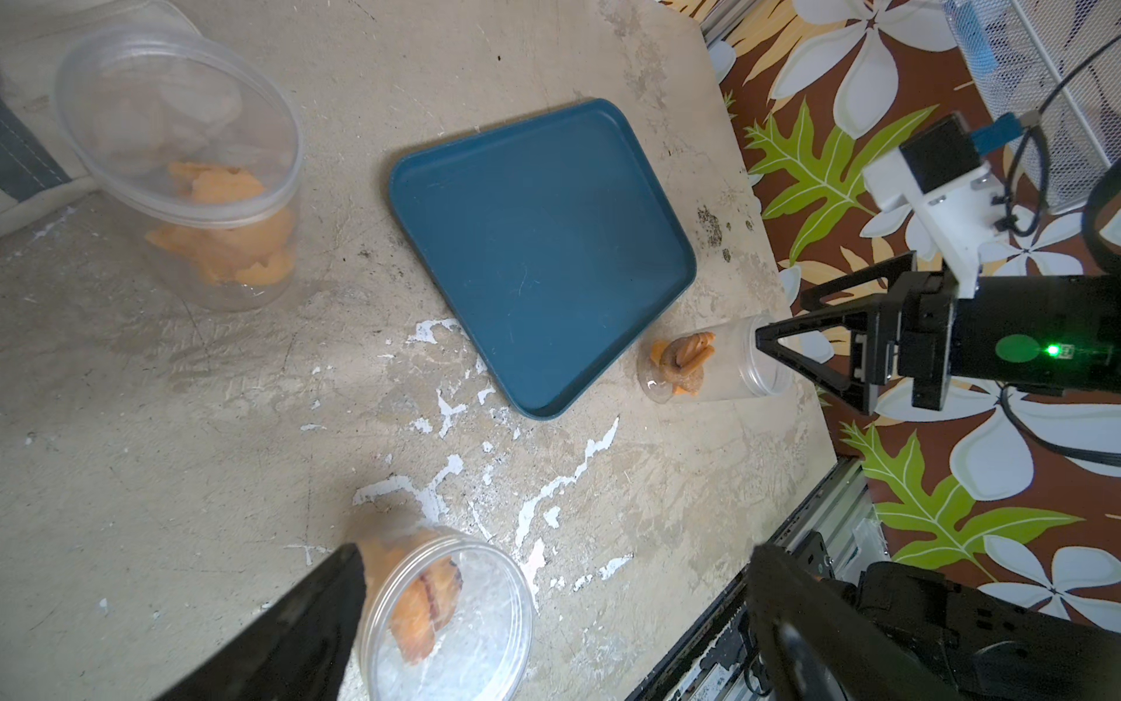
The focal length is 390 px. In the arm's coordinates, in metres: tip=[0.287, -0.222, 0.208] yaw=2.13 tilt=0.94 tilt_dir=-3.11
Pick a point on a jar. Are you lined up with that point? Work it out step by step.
Jar: pixel (181, 127)
Where the gripper would land if lowered vertically: (447, 534)
Error right in the image: about -0.106 m
Error up in the image: about 0.129 m
Image right, in the arm's axes = (cos(yaw), sin(yaw)) = (cos(2.13), sin(2.13)) = (-0.531, 0.848)
Image up, in the arm's axes = (-sin(yaw), cos(yaw)) = (-0.848, -0.531)
Move = error right * image right + error up * image up = -0.106 * (-0.531, 0.848) + 0.129 * (-0.848, -0.531) = (-0.053, -0.158) m
New position = tip + move = (0.287, -0.222) + (-0.053, -0.158) = (0.234, -0.380) m
Distance to move = sqrt((-0.053)^2 + (-0.158)^2) = 0.167 m
Lined up (within 0.02 m)? 0.167 >= 0.02, so no
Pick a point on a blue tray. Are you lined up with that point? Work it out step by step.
Blue tray: pixel (535, 215)
Where the gripper would land if lowered vertically: (447, 534)
Error right in the image: about 0.099 m
Error up in the image: about 0.236 m
Image right, in the arm's axes = (cos(yaw), sin(yaw)) = (cos(2.13), sin(2.13)) = (-0.531, 0.848)
Image up, in the arm's axes = (-sin(yaw), cos(yaw)) = (-0.848, -0.531)
Move = error right * image right + error up * image up = 0.099 * (-0.531, 0.848) + 0.236 * (-0.848, -0.531) = (-0.253, -0.041) m
New position = tip + move = (0.287, -0.222) + (-0.253, -0.041) = (0.034, -0.263) m
Distance to move = sqrt((-0.253)^2 + (-0.041)^2) = 0.256 m
Lined up (within 0.02 m)? 0.256 >= 0.02, so no
